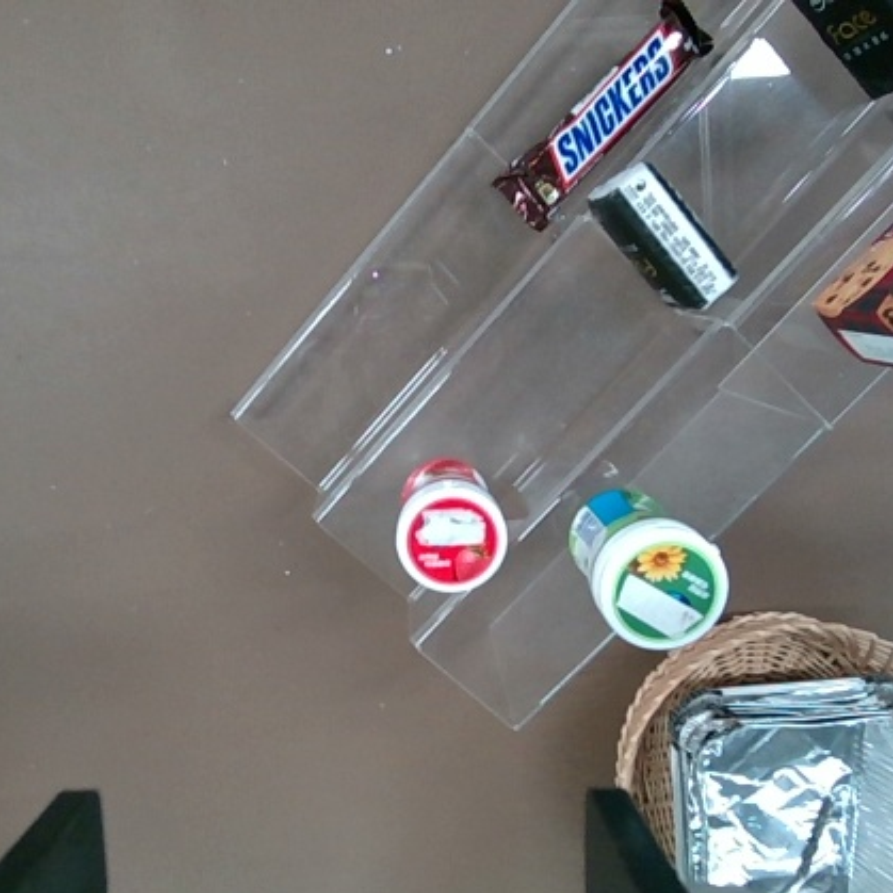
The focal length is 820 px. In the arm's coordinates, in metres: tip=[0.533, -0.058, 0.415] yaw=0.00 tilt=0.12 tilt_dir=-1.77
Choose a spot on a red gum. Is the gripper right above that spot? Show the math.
Red gum: at (452, 531)
Going straight down, the gripper lands at: (402, 443)
Error right in the picture ≈ 0.029 m
Error up in the picture ≈ -0.017 m
Picture right, in the arm's axes = (cos(yaw), sin(yaw)) = (cos(0.00), sin(0.00)) = (1.000, 0.000)
Picture up, in the arm's axes = (-sin(yaw), cos(yaw)) = (0.000, 1.000)
Move = error right * picture right + error up * picture up = 0.029 * (1.000, 0.000) + (-0.017) * (0.000, 1.000) = (0.029, -0.017) m
Target = tip + move = (0.533, -0.058) + (0.029, -0.017) = (0.562, -0.075) m
Distance to move = sqrt(0.029^2 + (-0.017)^2) = 0.034 m
Lined up (within 0.02 m)? 0.034 >= 0.02, so no
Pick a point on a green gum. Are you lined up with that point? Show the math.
Green gum: at (651, 572)
Going straight down, the gripper lands at: (402, 443)
Error right in the picture ≈ 0.109 m
Error up in the picture ≈ -0.019 m
Picture right, in the arm's axes = (cos(yaw), sin(yaw)) = (cos(0.00), sin(0.00)) = (1.000, 0.000)
Picture up, in the arm's axes = (-sin(yaw), cos(yaw)) = (0.000, 1.000)
Move = error right * picture right + error up * picture up = 0.109 * (1.000, 0.000) + (-0.019) * (0.000, 1.000) = (0.109, -0.019) m
Target = tip + move = (0.533, -0.058) + (0.109, -0.019) = (0.642, -0.077) m
Distance to move = sqrt(0.109^2 + (-0.019)^2) = 0.111 m
Lined up (within 0.02 m)? 0.111 >= 0.02, so no
